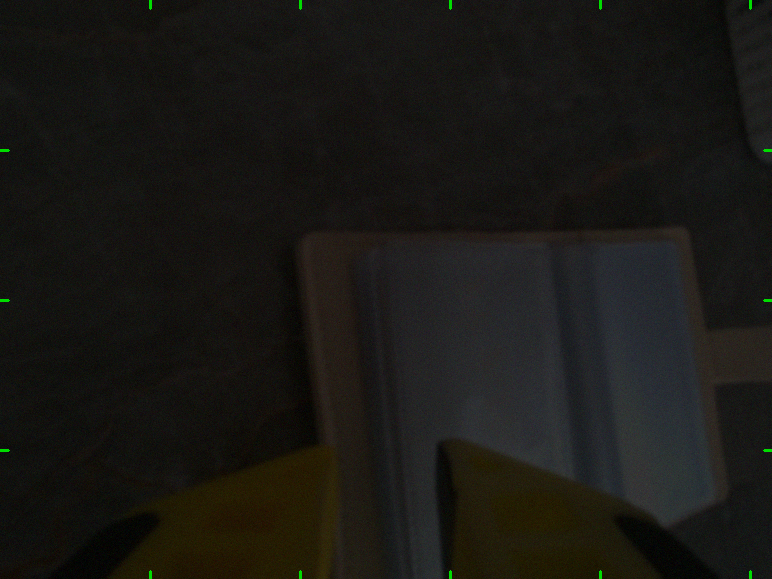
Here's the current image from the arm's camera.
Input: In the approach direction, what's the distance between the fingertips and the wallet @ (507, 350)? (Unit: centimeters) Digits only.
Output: 3.9
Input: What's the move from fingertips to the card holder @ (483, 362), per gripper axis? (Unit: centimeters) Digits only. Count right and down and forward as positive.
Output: [2.5, -0.2, 3.4]
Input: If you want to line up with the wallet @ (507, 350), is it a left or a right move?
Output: right
